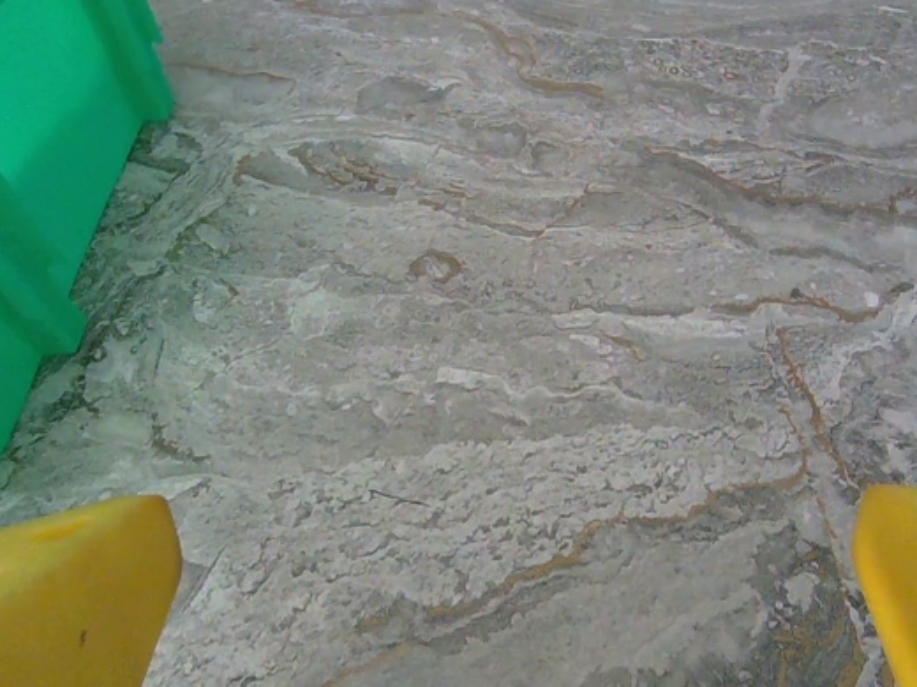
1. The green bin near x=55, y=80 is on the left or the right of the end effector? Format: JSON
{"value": "left"}
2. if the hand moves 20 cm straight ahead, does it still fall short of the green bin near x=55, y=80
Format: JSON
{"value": false}
